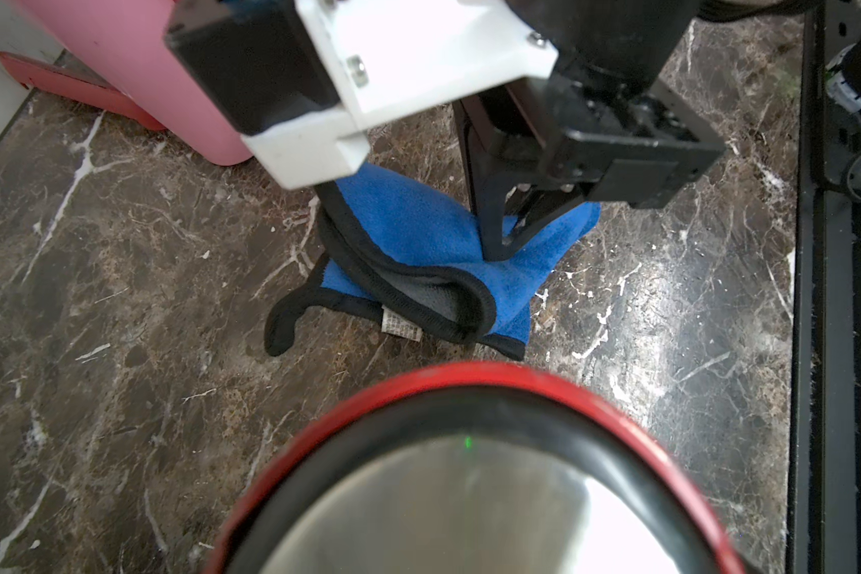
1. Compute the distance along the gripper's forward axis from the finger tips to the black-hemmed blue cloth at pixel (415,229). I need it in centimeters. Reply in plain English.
9.9 cm more.
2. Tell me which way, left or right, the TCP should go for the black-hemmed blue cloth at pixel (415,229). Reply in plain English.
Left!
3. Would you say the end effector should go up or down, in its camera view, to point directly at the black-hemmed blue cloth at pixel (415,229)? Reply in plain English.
Shift up.
